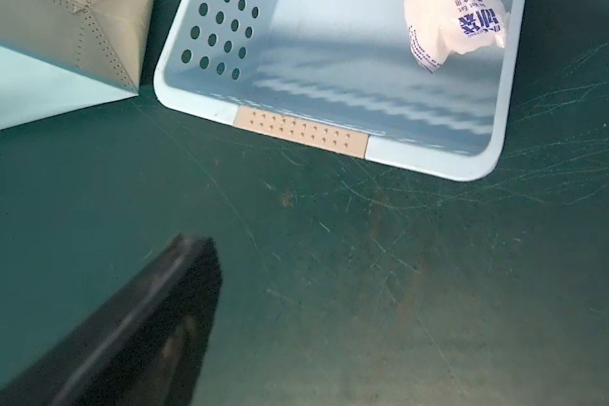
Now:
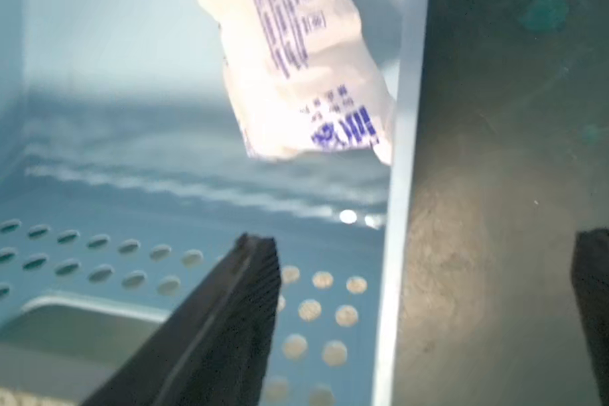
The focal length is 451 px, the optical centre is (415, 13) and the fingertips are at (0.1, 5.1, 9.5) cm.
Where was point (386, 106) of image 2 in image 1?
[504, 12]
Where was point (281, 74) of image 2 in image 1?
out of view
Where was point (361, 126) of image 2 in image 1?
[489, 17]
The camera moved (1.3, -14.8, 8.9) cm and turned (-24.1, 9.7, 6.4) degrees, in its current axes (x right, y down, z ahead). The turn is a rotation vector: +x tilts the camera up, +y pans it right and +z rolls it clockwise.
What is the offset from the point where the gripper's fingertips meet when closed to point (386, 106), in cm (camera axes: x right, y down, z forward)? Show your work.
In image 1: (504, 12)
Lens distortion: small
With the camera's turn undone = (504, 12) rotated by (24.1, -9.7, -6.4) degrees = (418, -195)
Parallax in y = -195 - 106 = -301 px
Pixels from centre = -195 - 13 = -208 px
Depth = (focal length · move down - pixels from centre · move ahead) / parallax = (451 · (-14.8) - (-208) · 8.9) / (-301) = (-6674.8 - (-1851.2)) / (-301) = -4823.6 / (-301) = 16.0 cm
Right of the camera ≈ -1.0 cm
Down from the camera ≈ 3.1 cm
Offset = (right, down, depth) - fingertips = (-1.0, 3.1, 16.0) - (0.1, 5.1, 9.5) = (-1.1, -2.0, 6.5) cm
Between the fingers? no
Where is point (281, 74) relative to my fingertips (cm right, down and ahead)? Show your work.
In image 1: out of view, so can't triangulate
Estimated depth ≈ 15.5 cm
Right of the camera = (x - centre x) · depth / focal length = (281 - 415) · 15.5 / 451 = -4.6 cm
Down from the camera = (y - centre y) · depth / focal length = (74 - 13) · 15.5 / 451 = 2.1 cm
Offset = (right, down, depth) - fingertips = (-4.6, 2.1, 15.5) - (0.1, 5.1, 9.5) = (-4.7, -3.0, 6.0) cm
Between the fingers? no
